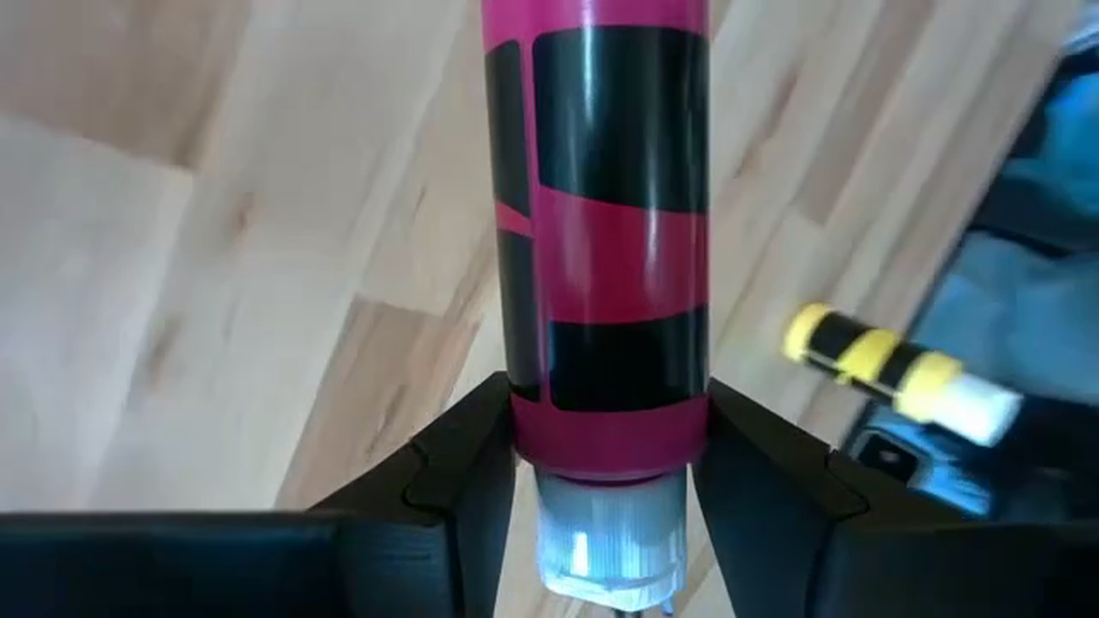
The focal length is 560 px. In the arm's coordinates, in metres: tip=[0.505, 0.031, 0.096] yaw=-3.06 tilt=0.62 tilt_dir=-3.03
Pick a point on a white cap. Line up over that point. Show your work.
White cap: at (612, 526)
Where the gripper would land: (435, 307)
Offset right in the picture ≈ -0.017 m, after correcting for the viewing angle (in raw pixels, the point is right of the landing spot)
Offset up in the picture ≈ -0.006 m
Picture right, in the arm's axes = (cos(yaw), sin(yaw)) = (cos(-3.06), sin(-3.06)) = (-0.997, -0.082)
Picture up, in the arm's axes = (-sin(yaw), cos(yaw)) = (0.082, -0.997)
Move = offset right × picture right + offset up × picture up = -0.017 × (-0.997, -0.082) + (-0.006) × (0.082, -0.997) = (0.016, 0.007) m
Goal = tip + move = (0.505, 0.031) + (0.016, 0.007) = (0.521, 0.038) m
Length of the move = √(0.016² + 0.007²) = 0.017 m
Lined up already (within 0.02 m)? 0.017 < 0.02, so yes
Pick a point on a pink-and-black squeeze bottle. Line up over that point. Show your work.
Pink-and-black squeeze bottle: at (593, 60)
Where the gripper would land: (435, 307)
Offset right in the picture ≈ -0.014 m, after correcting for the viewing angle (in raw pixels, the point is right of the landing spot)
Offset up in the picture ≈ 0.061 m
Picture right, in the arm's axes = (cos(yaw), sin(yaw)) = (cos(-3.06), sin(-3.06)) = (-0.997, -0.082)
Picture up, in the arm's axes = (-sin(yaw), cos(yaw)) = (0.082, -0.997)
Move = offset right × picture right + offset up × picture up = -0.014 × (-0.997, -0.082) + 0.061 × (0.082, -0.997) = (0.019, -0.060) m
Goal = tip + move = (0.505, 0.031) + (0.019, -0.060) = (0.524, -0.029) m
Length of the move = √(0.019² + (-0.060)²) = 0.063 m
Lined up already (within 0.02 m)? 0.063 ≥ 0.02, so no
